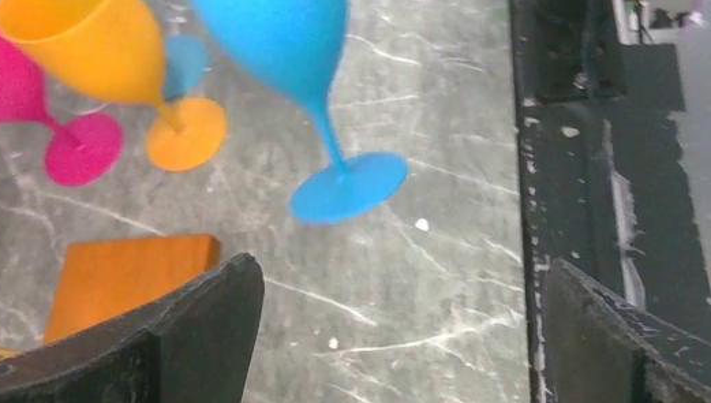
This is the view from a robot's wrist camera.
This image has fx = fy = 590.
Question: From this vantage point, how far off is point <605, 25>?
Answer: It's roughly 45.8 cm from the lens.

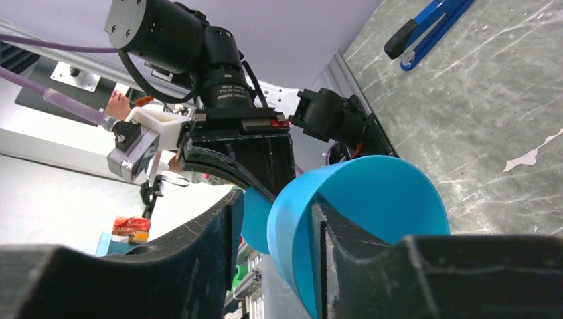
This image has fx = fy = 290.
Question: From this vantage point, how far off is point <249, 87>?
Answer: It's roughly 29.5 cm from the lens.

